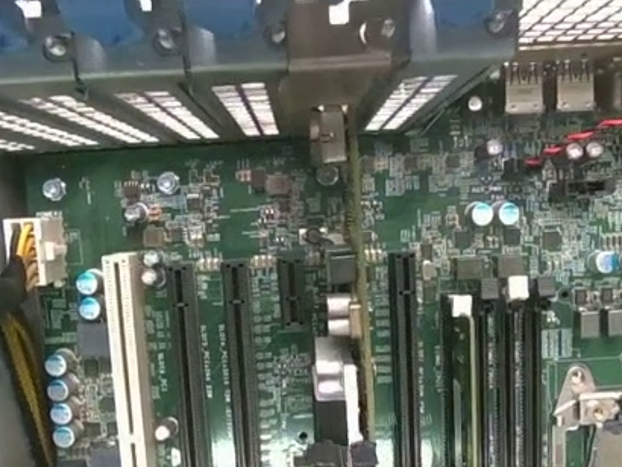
Question: The spot at (531, 122) to the spot at (261, 173), how far?
A. 4.0 inches
B. 6.8 inches
C. 11.7 inches
D. 20.1 inches
Answer: A.

Question: Estimate the real-world distance between the spot at (12, 232) and the spot at (405, 26).
A. 9.0 inches
B. 3.7 inches
C. 5.8 inches
Answer: C.

Question: The spot at (414, 401) is how far from the camera?
A. 4.2 inches
B. 2.0 inches
C. 8.7 inches
D. 18.1 inches
Answer: C.

Question: distance camera the spot at (405, 26)
A. 1.0 inches
B. 9.5 inches
C. 2.1 inches
D. 4.5 inches
Answer: D.

Question: What's the z-distance of the spot at (261, 173) from the camera?
A. 8.7 inches
B. 4.7 inches
Answer: A.

Question: which one closer to camera, the spot at (373, 313) or the spot at (2, 32)?
A. the spot at (2, 32)
B. the spot at (373, 313)
Answer: A.

